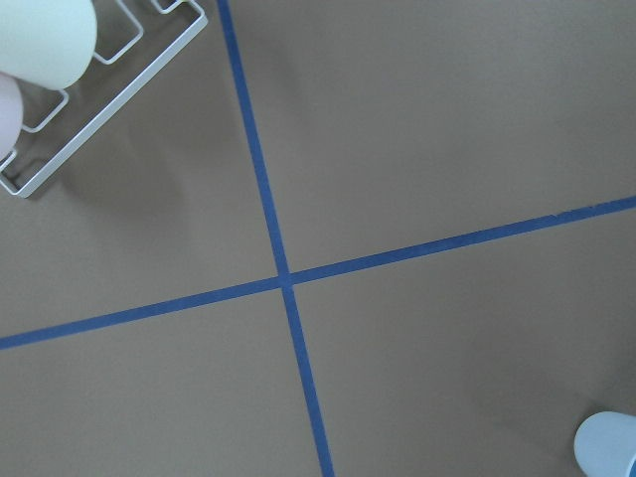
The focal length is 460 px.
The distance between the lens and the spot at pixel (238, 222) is 39.4 centimeters.
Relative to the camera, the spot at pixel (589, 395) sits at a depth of 37.7 centimeters.
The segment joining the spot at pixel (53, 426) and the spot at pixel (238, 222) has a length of 23.1 centimeters.
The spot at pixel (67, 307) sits 39.2 centimeters from the camera.
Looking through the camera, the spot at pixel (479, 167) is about 39.3 centimeters away.
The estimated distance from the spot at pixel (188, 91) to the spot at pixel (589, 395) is 42.3 centimeters.
